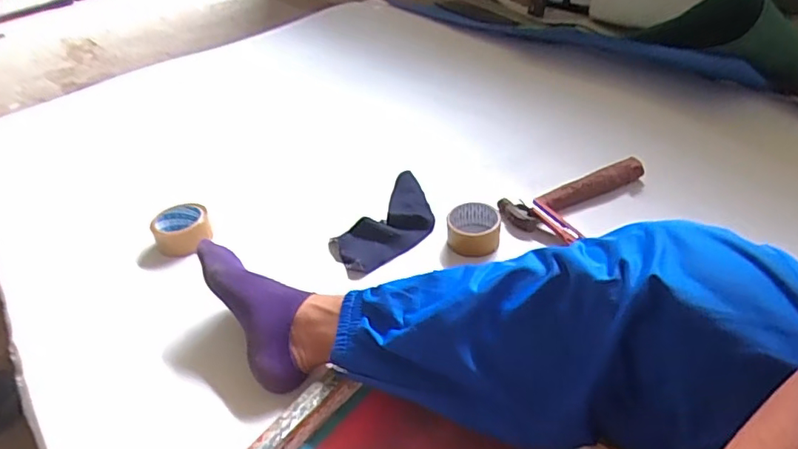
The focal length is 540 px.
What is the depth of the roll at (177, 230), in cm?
93.9
